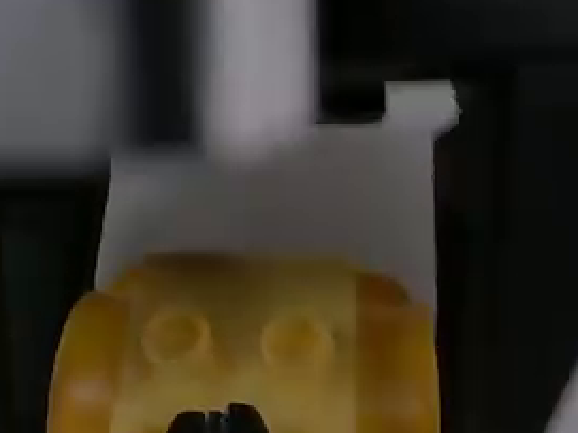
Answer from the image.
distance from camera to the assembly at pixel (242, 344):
4in.
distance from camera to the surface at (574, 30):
3in.
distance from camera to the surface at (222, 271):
5in.
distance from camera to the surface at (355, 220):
7in.
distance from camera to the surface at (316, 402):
4in.
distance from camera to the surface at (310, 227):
7in.
